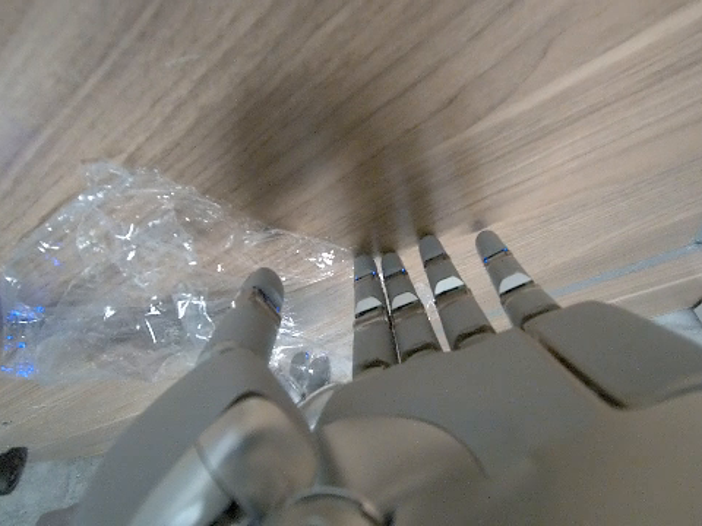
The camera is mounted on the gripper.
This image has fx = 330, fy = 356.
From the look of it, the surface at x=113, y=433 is 0.609 metres from the camera.
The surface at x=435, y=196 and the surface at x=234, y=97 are 0.100 metres apart.
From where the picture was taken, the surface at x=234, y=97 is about 0.110 metres away.
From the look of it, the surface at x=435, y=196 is 0.165 metres from the camera.
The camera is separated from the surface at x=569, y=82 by 0.120 metres.
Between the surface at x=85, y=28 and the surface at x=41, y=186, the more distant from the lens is the surface at x=41, y=186.
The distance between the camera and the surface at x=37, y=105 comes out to 0.106 metres.
